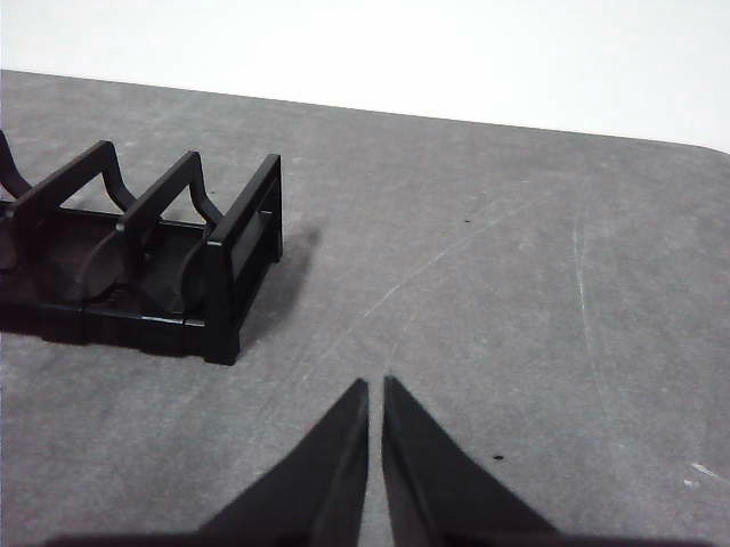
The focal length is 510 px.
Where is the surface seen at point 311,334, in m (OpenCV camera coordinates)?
(-0.038, 0.039, 0.315)

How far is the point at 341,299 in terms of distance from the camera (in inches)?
13.66

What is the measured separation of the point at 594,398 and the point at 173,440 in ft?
0.737

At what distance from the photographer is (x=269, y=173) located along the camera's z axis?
1.064ft

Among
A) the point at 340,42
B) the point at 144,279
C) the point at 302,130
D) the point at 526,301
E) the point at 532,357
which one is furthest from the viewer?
the point at 340,42

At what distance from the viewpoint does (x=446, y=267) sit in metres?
0.391

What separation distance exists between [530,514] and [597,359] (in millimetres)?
277

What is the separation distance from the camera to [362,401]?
0.353 ft

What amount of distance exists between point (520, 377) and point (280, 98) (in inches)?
21.44

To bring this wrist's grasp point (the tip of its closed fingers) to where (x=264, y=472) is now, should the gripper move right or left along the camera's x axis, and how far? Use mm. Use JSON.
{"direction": "left", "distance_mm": 51}

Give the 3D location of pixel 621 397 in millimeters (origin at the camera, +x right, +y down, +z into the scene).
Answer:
(141, 72, 295)

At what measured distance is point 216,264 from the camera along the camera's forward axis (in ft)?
0.834

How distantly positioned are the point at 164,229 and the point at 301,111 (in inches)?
14.02

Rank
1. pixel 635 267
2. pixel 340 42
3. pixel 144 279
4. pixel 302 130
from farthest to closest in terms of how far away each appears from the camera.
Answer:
pixel 340 42 → pixel 302 130 → pixel 635 267 → pixel 144 279

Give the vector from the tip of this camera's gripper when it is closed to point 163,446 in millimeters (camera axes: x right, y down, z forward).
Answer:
(-99, 52, 118)

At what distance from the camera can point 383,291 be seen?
359 mm

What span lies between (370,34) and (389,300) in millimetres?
440

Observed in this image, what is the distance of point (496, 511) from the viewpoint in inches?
2.74

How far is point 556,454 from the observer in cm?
25.8

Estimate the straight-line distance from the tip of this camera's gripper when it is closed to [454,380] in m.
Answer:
0.179

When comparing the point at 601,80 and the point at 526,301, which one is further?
the point at 601,80

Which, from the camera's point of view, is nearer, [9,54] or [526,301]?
[526,301]

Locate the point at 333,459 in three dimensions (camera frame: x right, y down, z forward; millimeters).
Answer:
(-7, 31, 84)

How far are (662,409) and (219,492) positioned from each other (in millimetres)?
238

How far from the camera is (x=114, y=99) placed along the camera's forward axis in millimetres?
635

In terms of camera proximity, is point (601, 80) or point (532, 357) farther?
point (601, 80)

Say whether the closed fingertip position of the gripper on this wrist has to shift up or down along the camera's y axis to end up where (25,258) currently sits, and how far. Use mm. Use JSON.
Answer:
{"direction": "up", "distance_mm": 37}
